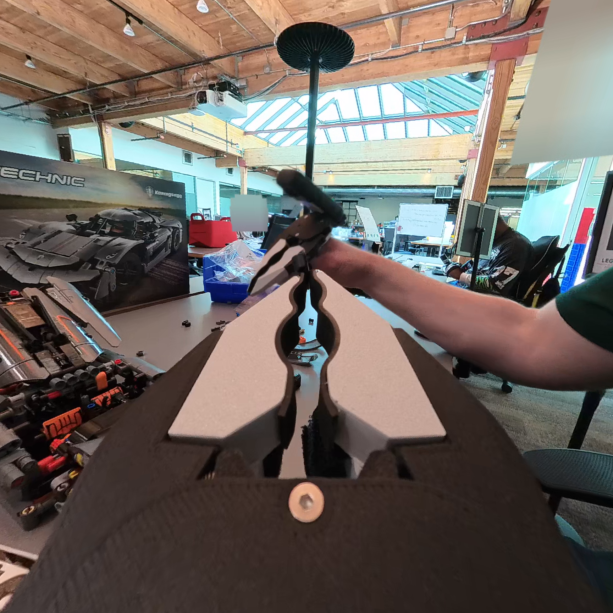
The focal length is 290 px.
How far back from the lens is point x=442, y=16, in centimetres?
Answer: 329.8
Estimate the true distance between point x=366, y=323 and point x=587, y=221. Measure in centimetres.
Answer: 565.5
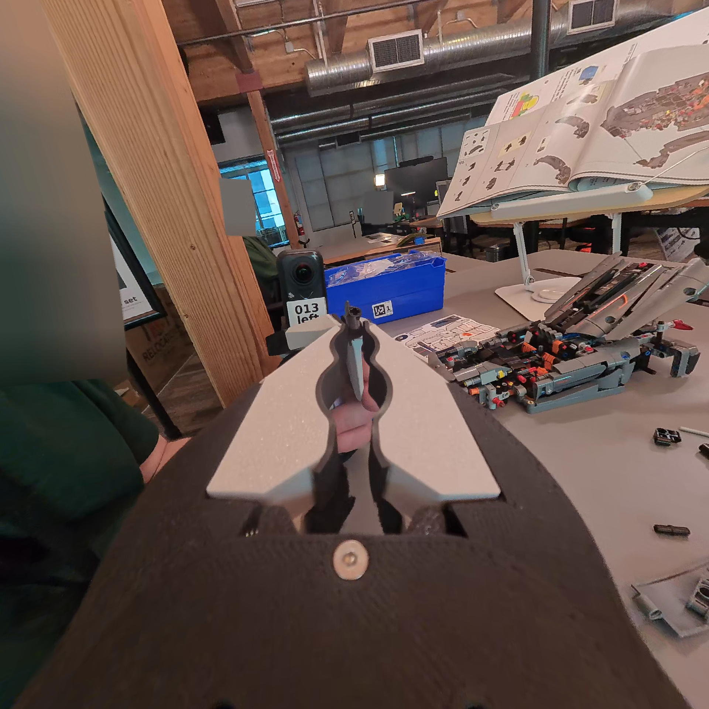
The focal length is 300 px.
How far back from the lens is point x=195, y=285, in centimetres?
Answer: 70.7
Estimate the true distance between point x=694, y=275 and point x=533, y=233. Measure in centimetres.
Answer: 98.9
